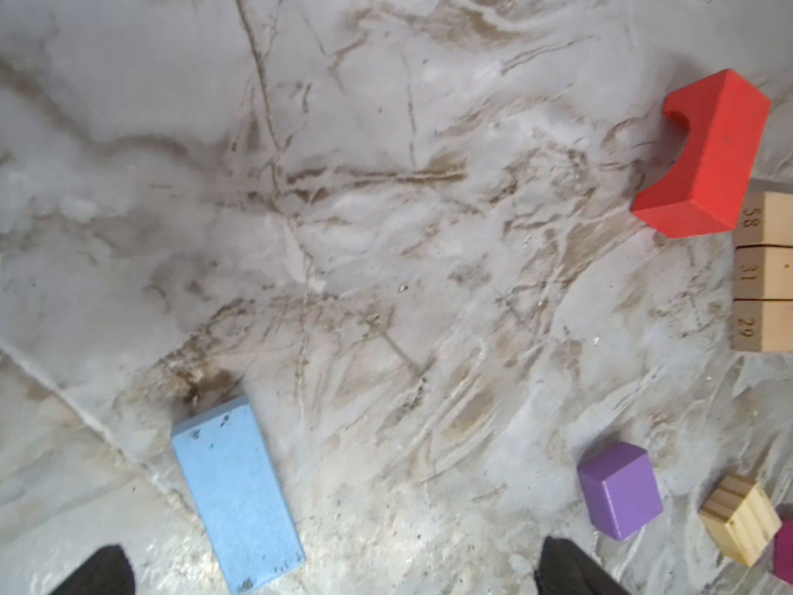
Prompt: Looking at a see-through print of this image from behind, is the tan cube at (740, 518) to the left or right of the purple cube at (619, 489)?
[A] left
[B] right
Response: A

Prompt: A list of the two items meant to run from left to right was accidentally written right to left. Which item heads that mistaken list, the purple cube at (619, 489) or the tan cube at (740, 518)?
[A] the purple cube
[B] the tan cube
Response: B

